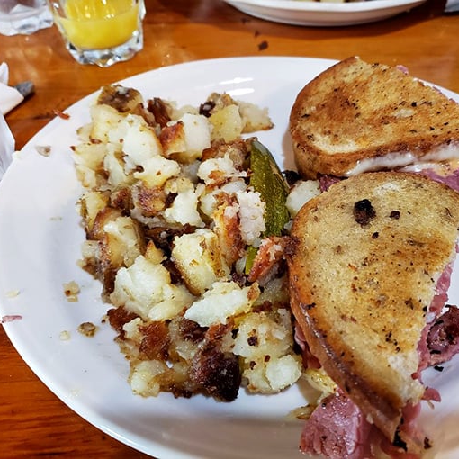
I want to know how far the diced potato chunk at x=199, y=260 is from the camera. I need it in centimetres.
39.3cm

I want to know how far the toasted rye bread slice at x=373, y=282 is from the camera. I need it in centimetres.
38.0cm

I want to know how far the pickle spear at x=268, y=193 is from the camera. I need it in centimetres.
43.2cm

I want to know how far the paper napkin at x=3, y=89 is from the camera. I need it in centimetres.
53.9cm

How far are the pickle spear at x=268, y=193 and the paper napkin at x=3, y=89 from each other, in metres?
0.213m

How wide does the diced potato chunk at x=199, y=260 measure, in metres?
0.022m

